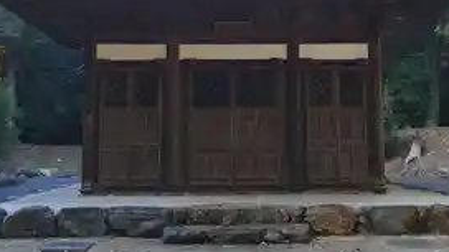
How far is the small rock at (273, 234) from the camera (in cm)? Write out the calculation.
Endpoints: (262, 239), (287, 239)
Real span ≈ 26.5 cm
Span in the image = 287 − 262 = 25 px
Focal length ≈ 820 px
Depth = focal length × real span / span in the image = 820 × 26.5 / 25 = 869.2 cm
